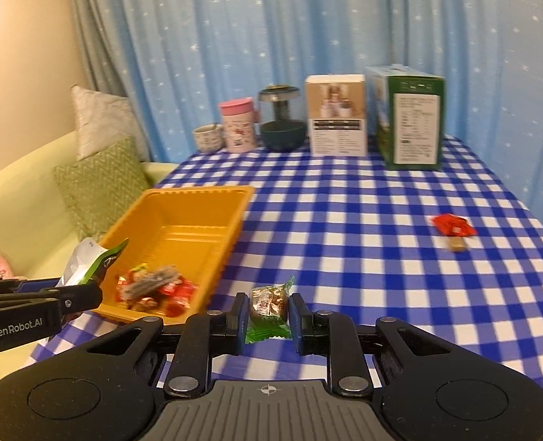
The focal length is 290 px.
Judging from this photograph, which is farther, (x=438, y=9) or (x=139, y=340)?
(x=438, y=9)

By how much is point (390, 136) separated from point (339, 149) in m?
0.146

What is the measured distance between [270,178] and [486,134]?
27.70 inches

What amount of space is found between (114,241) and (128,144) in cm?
97.9

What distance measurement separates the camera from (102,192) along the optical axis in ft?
3.652

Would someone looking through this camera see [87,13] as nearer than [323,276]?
No

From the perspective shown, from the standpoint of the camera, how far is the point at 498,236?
35.8cm

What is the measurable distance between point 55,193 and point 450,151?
1.515 m

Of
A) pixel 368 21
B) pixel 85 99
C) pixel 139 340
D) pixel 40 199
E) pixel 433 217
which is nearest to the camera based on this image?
pixel 139 340

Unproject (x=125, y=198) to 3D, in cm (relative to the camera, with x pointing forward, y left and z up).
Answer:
(118.9, 65.7, 10.2)

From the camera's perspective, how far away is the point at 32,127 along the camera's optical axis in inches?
41.29

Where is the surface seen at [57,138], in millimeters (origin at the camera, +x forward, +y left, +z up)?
(1158, 1097, 435)

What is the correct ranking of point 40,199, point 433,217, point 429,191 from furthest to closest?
point 40,199 > point 429,191 > point 433,217

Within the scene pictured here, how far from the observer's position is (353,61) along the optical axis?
2.327 feet

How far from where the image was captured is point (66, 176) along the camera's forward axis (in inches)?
40.25

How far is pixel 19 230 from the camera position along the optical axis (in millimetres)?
925

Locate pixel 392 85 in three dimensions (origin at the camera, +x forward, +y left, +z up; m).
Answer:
(0.472, -0.228, 0.256)

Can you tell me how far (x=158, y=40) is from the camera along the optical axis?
1050mm

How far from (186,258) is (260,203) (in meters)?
0.175

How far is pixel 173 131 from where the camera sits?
130.5cm

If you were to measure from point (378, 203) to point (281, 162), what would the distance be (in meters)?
0.278

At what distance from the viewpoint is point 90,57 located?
1.193 m

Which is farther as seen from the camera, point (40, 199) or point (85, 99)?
point (85, 99)
